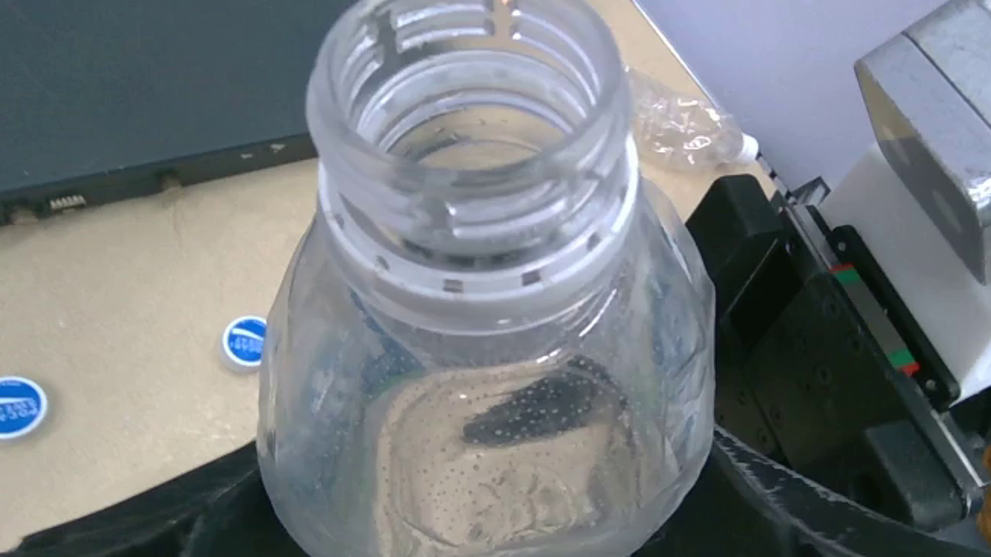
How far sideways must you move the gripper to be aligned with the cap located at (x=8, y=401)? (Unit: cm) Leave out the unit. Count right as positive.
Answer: -23.7
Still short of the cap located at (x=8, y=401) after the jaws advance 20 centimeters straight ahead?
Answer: No.
